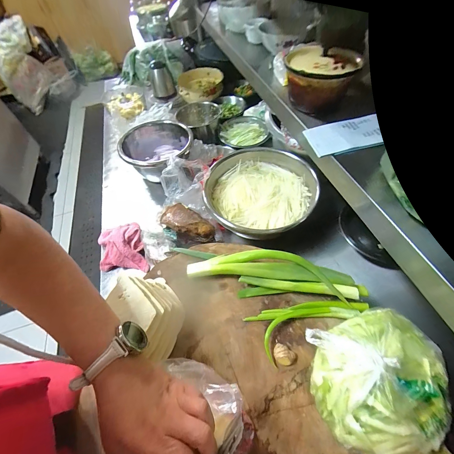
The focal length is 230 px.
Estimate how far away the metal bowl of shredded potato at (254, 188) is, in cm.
56.2
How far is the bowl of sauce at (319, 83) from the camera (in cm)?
48.3
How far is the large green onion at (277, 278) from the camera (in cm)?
38.0
